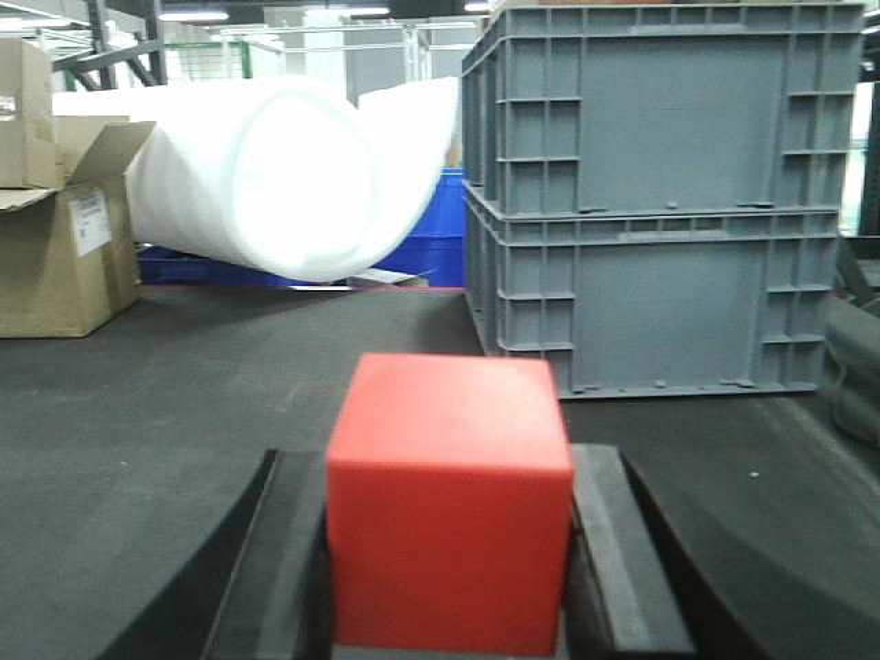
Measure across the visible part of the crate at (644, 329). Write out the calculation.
Real span ≈ 22.6 cm
Endpoints: (640, 395), (651, 216)
Span in pixels = √((651 − 640)² + (395 − 216)²) = 179 px
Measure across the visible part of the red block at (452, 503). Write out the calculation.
Real span ≈ 3.2 cm
Endpoints: (328, 498), (570, 509)
Span in pixels = √((570 − 328)² + (509 − 498)²) = 242 px
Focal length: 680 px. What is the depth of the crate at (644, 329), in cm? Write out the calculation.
Distance = focal length × real span / span in pixels = 680 × 22.6 / 179 = 85.9 cm
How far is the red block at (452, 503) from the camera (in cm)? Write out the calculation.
Distance = focal length × real span / span in pixels = 680 × 3.2 / 242 = 9.0 cm
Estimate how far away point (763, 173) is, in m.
0.805
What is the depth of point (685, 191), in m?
0.808
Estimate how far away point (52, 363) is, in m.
1.047
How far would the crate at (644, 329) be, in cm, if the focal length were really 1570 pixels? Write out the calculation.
Distance = focal length × real span / span in pixels = 1570 × 22.6 / 179 = 198.2 cm
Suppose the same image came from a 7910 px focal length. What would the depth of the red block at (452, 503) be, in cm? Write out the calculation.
Distance = focal length × real span / span in pixels = 7910 × 3.2 / 242 = 104.6 cm
